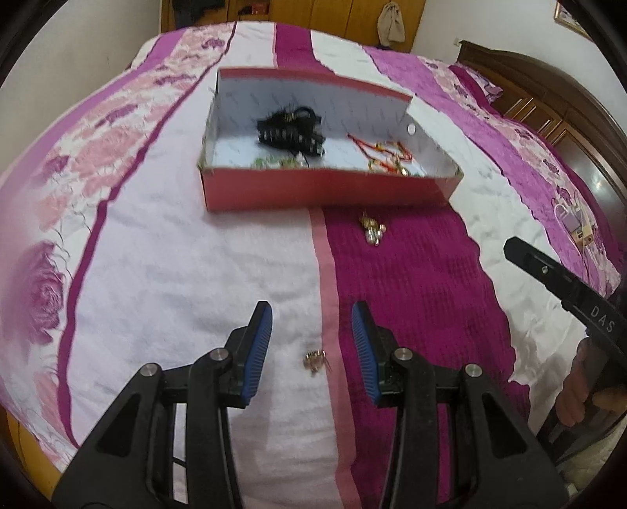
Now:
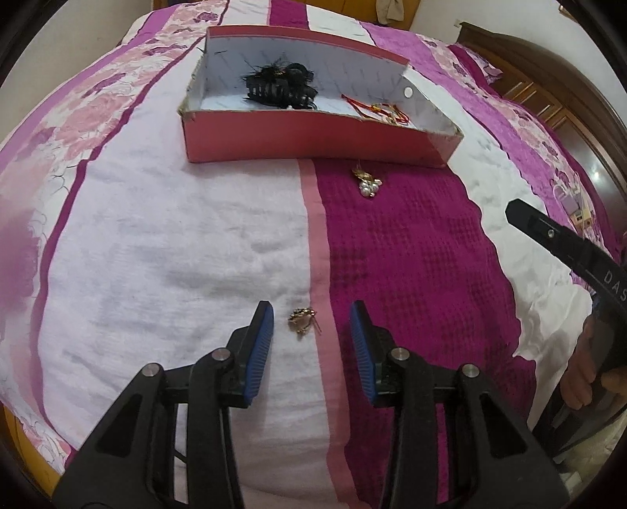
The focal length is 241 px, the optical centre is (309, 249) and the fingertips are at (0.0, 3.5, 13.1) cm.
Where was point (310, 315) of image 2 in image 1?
[322, 356]
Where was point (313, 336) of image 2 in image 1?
[324, 373]
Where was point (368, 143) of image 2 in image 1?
[373, 193]
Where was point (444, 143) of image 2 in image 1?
[445, 185]
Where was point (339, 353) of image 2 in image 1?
[347, 387]
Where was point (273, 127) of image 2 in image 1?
[285, 183]
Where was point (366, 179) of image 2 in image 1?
[371, 227]
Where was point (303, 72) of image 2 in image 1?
[312, 116]
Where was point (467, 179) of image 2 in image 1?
[467, 215]
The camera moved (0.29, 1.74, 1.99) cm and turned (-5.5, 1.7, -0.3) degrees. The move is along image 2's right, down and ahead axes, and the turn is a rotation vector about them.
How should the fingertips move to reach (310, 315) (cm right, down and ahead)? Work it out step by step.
Same point in image 1: (322, 356)
Lens distortion: too large to triangulate
Depth by eye ≈ 12.8 cm
Right of the camera = (x − centre x) × depth ÷ focal length = (310 − 309) × 12.8 ÷ 241 = 0.1 cm
Down from the camera = (y − centre y) × depth ÷ focal length = (315 − 249) × 12.8 ÷ 241 = 3.5 cm
Offset = (right, down, depth) − fingertips = (0.1, 3.5, 12.8) − (0.0, 3.5, 13.1) = (0.1, 0.0, -0.3) cm
Is that point where the fingertips would close? yes
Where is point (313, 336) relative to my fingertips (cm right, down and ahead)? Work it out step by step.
Same point in image 1: (324, 373)
Lens distortion: small
Corrected for the turn = (324, 373) rotated by (5.5, -1.7, 0.3) degrees = (316, 345)
Shift in y = 345 − 336 = 9 px, too small to triangulate
Depth by eye ≈ 12.3 cm
Right of the camera ≈ 0.2 cm
Down from the camera ≈ 4.6 cm
Offset = (right, down, depth) − fingertips = (0.2, 4.6, 12.3) − (0.0, 3.5, 13.1) = (0.2, 1.1, -0.8) cm
Is that point where the fingertips would close? yes
